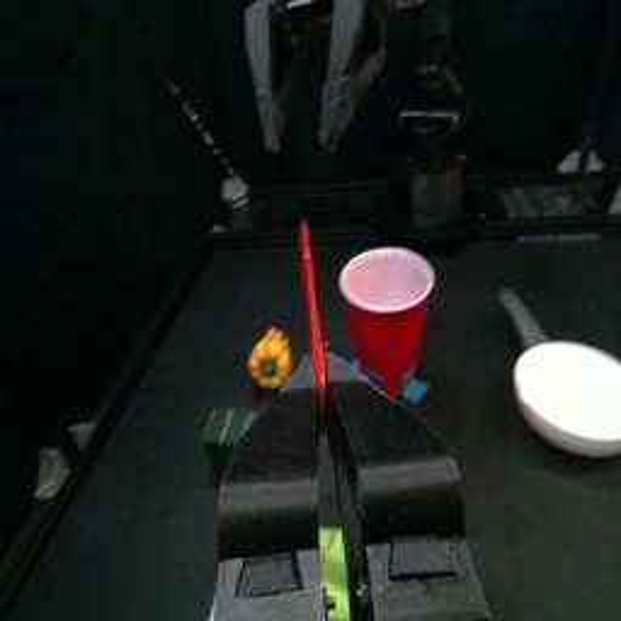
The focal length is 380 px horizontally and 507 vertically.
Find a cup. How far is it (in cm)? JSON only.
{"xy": [386, 292], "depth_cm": 45.2}
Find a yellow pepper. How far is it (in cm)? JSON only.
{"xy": [270, 360], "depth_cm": 45.8}
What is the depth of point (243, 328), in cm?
56.3
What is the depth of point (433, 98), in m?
0.636
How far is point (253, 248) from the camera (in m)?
0.722
